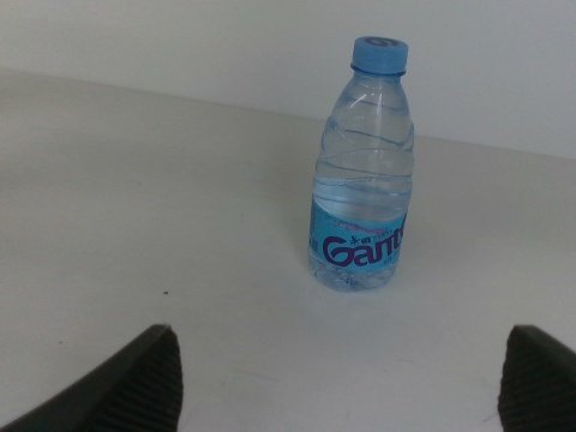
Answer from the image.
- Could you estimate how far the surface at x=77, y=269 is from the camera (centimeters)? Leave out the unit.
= 37.4
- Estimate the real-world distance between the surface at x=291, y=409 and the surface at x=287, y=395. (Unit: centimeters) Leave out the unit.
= 0.9
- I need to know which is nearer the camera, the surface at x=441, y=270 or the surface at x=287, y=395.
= surface at x=287, y=395
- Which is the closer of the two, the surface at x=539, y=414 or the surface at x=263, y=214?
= surface at x=539, y=414
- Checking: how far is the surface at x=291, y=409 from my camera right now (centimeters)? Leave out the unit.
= 28.2
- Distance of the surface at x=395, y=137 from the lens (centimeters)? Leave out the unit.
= 31.4
